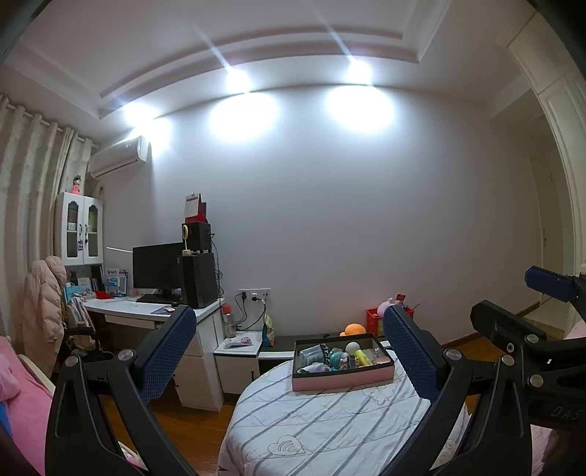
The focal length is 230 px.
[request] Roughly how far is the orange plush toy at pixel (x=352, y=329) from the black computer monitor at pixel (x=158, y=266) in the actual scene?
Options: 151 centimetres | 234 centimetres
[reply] 151 centimetres
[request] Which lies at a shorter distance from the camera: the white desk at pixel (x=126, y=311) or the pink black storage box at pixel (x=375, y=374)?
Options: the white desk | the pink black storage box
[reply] the pink black storage box
